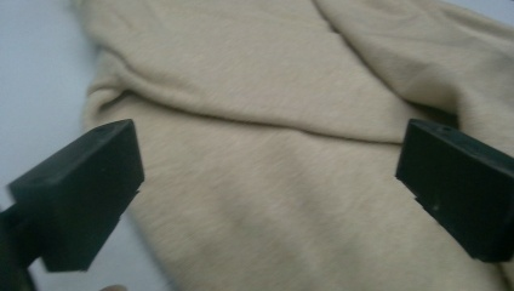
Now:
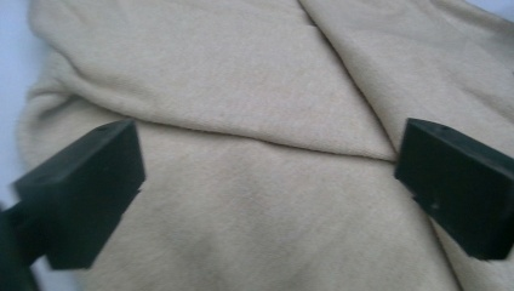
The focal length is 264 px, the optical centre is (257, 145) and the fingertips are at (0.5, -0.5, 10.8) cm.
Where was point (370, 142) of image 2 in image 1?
[400, 130]
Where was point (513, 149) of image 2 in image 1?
out of view
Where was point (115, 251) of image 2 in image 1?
[181, 222]
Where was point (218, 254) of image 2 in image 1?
[274, 226]
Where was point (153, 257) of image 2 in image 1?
[215, 228]
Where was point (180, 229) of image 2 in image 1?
[238, 204]
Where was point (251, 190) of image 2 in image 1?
[296, 172]
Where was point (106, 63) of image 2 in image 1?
[155, 63]
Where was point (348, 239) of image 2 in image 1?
[390, 214]
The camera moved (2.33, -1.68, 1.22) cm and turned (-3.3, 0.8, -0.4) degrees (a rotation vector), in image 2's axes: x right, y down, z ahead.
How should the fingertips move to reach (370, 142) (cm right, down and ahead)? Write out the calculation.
Match in image 1: (400, 130)
Lens distortion: small
With the camera's turn undone = (400, 130) rotated by (3.3, -0.8, 0.4) degrees = (396, 116)
Shift in x = 396 - 370 = 26 px
Pixels from centre = 396 - 257 = 139 px
Depth = (focal length · move right - pixels from centre · move ahead) / shift = (264 · 2.33 - 139 · 1.22) / 26 = (615.12 - 169.58) / 26 = 445.54 / 26 = 17.1 cm
Right of the camera = (x - centre x) · depth / focal length = (370 - 257) · 17.1 / 264 = 7.3 cm
Down from the camera = (y - centre y) · depth / focal length = (142 - 145) · 17.1 / 264 = -0.2 cm
From the fingertips = (right, down, depth) - fingertips = (7.3, -0.2, 17.1) - (0.5, -0.5, 10.8) = (6.8, 0.3, 6.3) cm
Between the fingers? no
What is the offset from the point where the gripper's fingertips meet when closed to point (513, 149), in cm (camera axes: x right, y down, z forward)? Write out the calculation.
Match in image 1: out of view, so can't triangulate
Depth ≈ 17.3 cm
Right of the camera = (x - centre x) · depth / focal length = (513 - 257) · 17.3 / 264 = 16.8 cm
Down from the camera = (y - centre y) · depth / focal length = (149 - 145) · 17.3 / 264 = 0.3 cm
From the fingertips = (right, down, depth) - fingertips = (16.8, 0.3, 17.3) - (0.5, -0.5, 10.8) = (16.3, 0.8, 6.5) cm
Between the fingers? no
